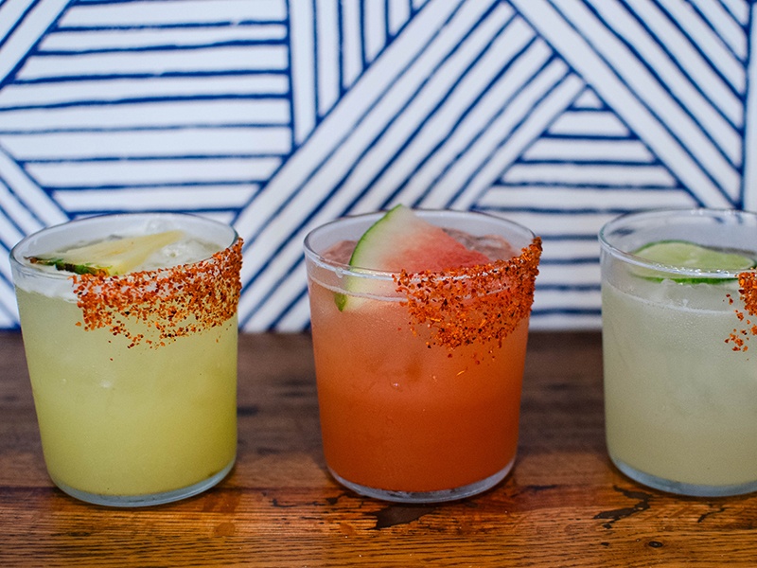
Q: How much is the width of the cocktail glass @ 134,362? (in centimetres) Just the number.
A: 7.5
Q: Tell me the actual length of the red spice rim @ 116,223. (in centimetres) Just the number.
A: 8.5
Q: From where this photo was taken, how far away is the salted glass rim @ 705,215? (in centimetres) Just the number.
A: 58.1
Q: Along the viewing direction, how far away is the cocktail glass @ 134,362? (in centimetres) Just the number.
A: 51.7
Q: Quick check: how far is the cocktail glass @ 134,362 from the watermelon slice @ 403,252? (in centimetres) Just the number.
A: 10.4
